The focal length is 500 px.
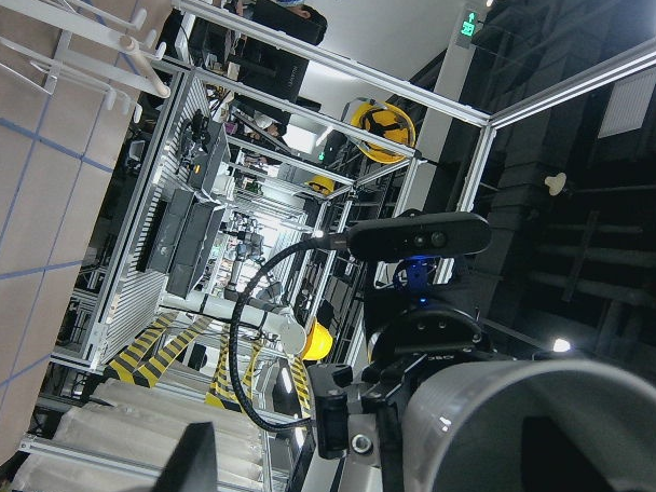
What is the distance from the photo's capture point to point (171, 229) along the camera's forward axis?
6.481 feet

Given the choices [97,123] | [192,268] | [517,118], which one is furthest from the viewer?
[192,268]

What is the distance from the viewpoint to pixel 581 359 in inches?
4.70

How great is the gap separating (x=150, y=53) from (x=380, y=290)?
603mm

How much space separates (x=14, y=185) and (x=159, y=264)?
1.204m

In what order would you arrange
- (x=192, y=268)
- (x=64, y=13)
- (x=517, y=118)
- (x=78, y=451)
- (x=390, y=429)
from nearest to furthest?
1. (x=390, y=429)
2. (x=64, y=13)
3. (x=517, y=118)
4. (x=78, y=451)
5. (x=192, y=268)

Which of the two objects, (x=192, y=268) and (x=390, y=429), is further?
(x=192, y=268)

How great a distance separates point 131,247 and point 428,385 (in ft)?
5.748

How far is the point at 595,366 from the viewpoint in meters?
0.121

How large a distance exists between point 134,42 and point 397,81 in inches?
34.19

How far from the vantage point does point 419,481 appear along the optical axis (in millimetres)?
128

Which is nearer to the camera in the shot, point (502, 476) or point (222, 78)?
point (502, 476)

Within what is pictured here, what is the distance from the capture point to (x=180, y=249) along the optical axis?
202.1 centimetres

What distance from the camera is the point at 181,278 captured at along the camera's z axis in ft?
6.614

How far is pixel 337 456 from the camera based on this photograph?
0.230 meters

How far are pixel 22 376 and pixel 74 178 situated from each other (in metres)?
0.450

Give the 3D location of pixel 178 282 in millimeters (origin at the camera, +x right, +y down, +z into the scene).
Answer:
(-602, 146, 2015)

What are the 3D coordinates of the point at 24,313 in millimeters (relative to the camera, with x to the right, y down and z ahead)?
(-597, 133, 981)

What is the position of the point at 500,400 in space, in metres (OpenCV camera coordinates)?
(0.051, 0.046, 0.147)

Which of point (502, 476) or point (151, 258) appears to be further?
point (151, 258)

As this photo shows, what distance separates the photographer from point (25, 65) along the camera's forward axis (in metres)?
0.697

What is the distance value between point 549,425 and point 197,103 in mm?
2082

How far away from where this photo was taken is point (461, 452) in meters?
0.154
